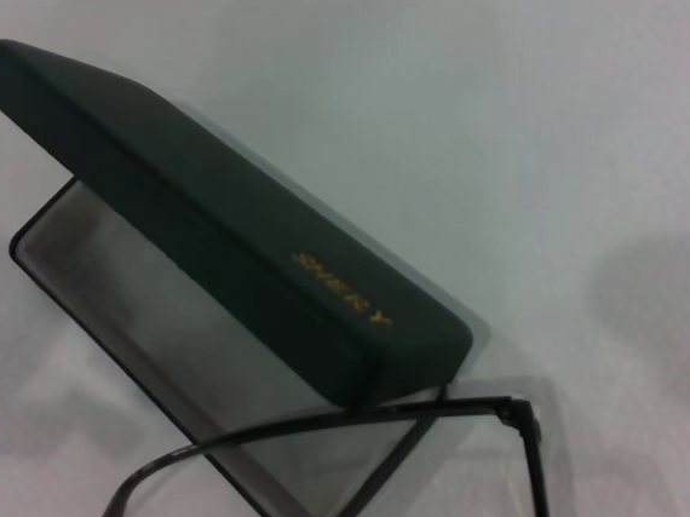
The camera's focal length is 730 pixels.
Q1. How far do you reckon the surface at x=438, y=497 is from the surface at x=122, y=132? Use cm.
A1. They're about 14.5 cm apart.

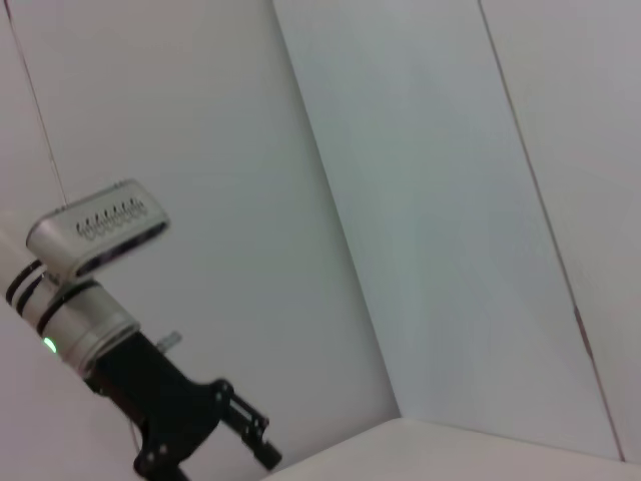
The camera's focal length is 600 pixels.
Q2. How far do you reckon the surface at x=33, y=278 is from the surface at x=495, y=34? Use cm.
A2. They're about 45.2 cm apart.

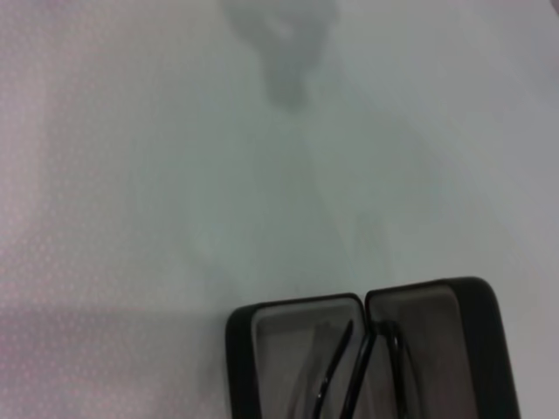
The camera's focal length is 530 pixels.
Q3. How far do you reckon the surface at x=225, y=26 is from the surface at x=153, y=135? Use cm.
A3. They're about 6.7 cm apart.

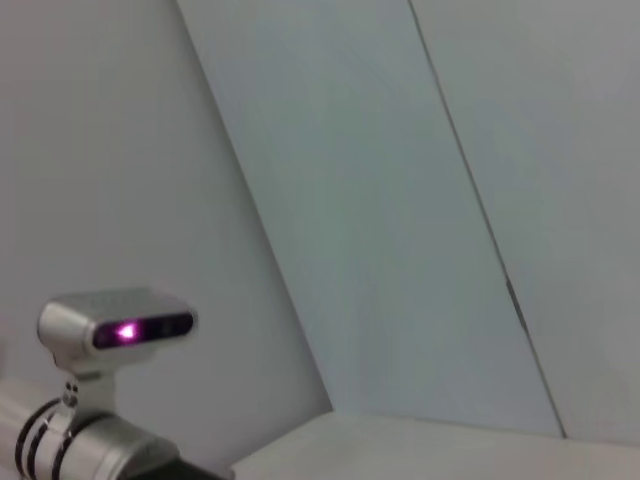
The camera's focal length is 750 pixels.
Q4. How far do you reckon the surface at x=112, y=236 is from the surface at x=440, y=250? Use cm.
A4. They're about 41.4 cm apart.

